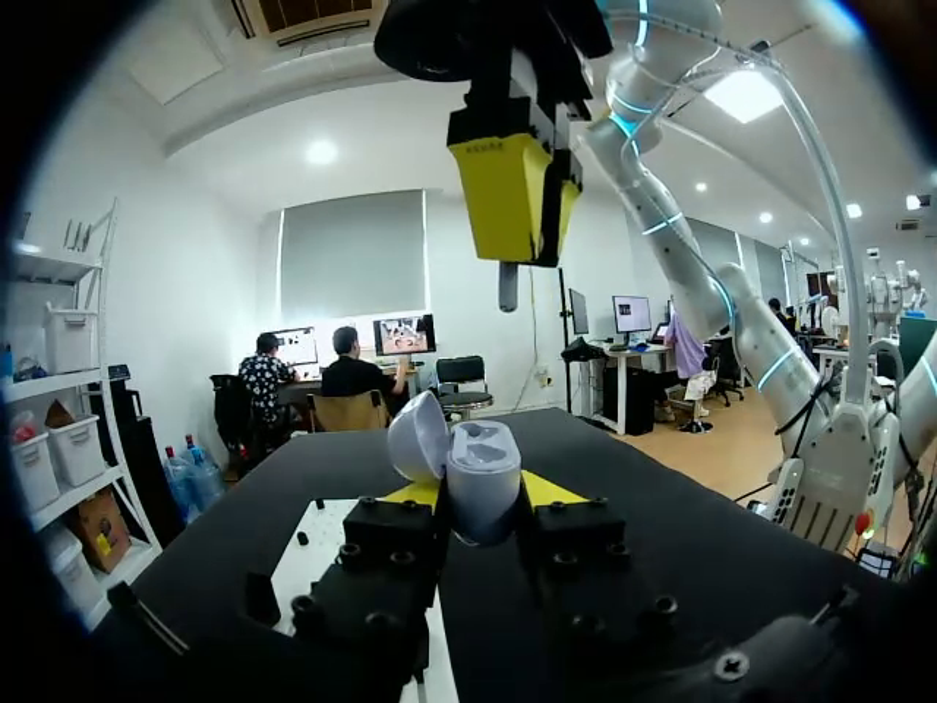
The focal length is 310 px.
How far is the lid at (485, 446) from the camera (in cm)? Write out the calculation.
True span ≈ 2.2 cm
Edge pixels: (451, 446), (516, 446)
Span in the image = 516 - 451 = 65 px
Depth = focal length * true span / span in the image = 310 * 2.2 / 65 = 10.5 cm
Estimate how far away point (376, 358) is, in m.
2.62
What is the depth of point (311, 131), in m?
1.49
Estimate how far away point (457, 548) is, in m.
0.26
